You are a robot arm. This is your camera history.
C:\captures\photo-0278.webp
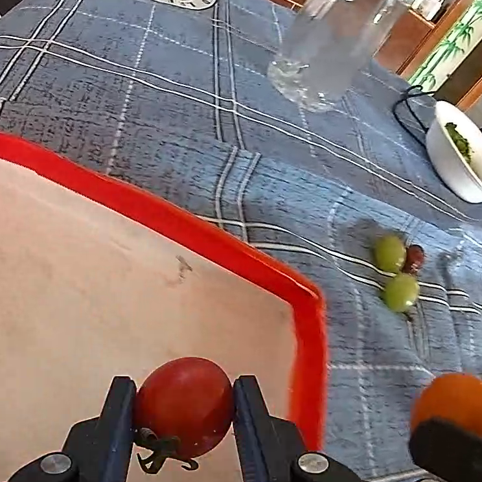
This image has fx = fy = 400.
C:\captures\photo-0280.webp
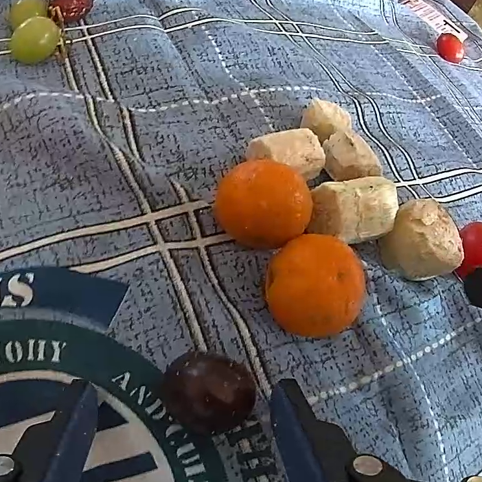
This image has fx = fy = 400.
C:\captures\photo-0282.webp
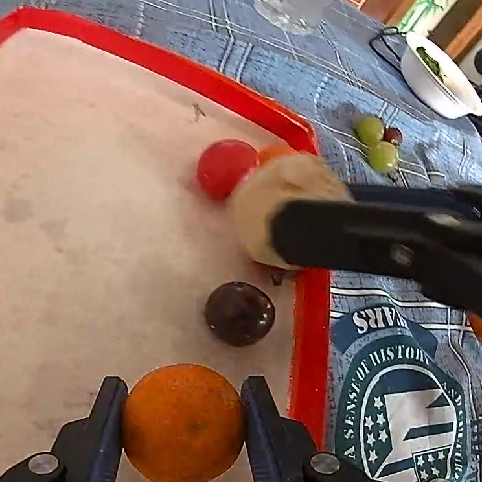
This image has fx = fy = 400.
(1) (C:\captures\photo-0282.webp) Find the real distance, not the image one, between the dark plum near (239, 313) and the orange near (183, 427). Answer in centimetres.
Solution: 7.0 cm
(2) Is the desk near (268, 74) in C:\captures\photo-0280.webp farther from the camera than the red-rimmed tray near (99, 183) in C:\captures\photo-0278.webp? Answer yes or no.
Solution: Yes
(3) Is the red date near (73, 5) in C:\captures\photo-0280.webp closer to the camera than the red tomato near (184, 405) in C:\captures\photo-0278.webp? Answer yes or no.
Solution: No
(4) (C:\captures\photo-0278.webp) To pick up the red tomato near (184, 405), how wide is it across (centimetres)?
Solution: 2.8 cm
